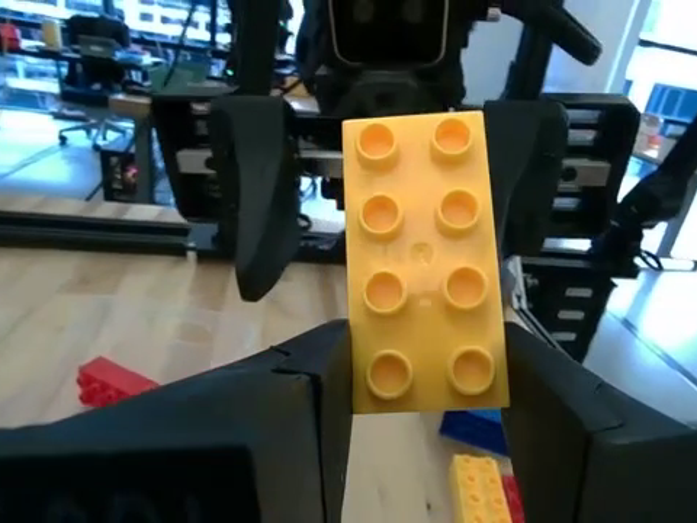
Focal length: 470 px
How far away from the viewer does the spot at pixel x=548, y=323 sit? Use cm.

75.5

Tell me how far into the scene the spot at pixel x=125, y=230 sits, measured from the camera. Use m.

0.663

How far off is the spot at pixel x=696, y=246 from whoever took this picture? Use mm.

3960

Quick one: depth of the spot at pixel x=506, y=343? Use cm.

9.2

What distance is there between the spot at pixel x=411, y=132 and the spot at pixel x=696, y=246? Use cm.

493.9

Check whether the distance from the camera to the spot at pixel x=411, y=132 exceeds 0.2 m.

Nope

